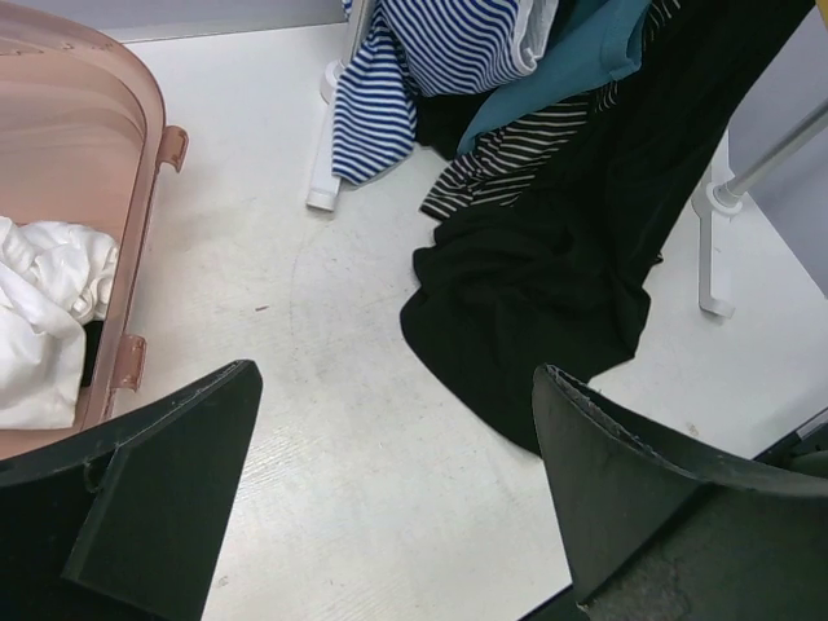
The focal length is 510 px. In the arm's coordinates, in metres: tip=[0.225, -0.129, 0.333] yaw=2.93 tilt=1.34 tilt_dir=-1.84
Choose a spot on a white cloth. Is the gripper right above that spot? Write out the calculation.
White cloth: at (56, 264)
Spot straight below the gripper: (308, 492)
Gap right in the picture ≈ -0.213 m
Gap up in the picture ≈ 0.149 m
Picture right, in the arm's axes = (cos(yaw), sin(yaw)) = (cos(2.93), sin(2.93)) = (-0.978, 0.210)
Picture up, in the arm's axes = (-sin(yaw), cos(yaw)) = (-0.210, -0.978)
Move = gap right · picture right + gap up · picture up = -0.213 · (-0.978, 0.210) + 0.149 · (-0.210, -0.978) = (0.177, -0.190) m
New position = tip + move = (0.225, -0.129) + (0.177, -0.190) = (0.402, -0.319) m
Length of the move = √(0.177² + (-0.190)²) = 0.260 m
Lined up (within 0.02 m)? 0.260 ≥ 0.02, so no
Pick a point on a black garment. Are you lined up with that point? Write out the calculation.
Black garment: at (533, 283)
Spot straight below the gripper: (308, 492)
Gap right in the picture ≈ 0.200 m
Gap up in the picture ≈ 0.205 m
Picture right, in the arm's axes = (cos(yaw), sin(yaw)) = (cos(2.93), sin(2.93)) = (-0.978, 0.210)
Picture up, in the arm's axes = (-sin(yaw), cos(yaw)) = (-0.210, -0.978)
Move = gap right · picture right + gap up · picture up = 0.200 · (-0.978, 0.210) + 0.205 · (-0.210, -0.978) = (-0.239, -0.158) m
New position = tip + move = (0.225, -0.129) + (-0.239, -0.158) = (-0.014, -0.287) m
Length of the move = √((-0.239)² + (-0.158)²) = 0.287 m
Lined up (within 0.02 m)? 0.287 ≥ 0.02, so no
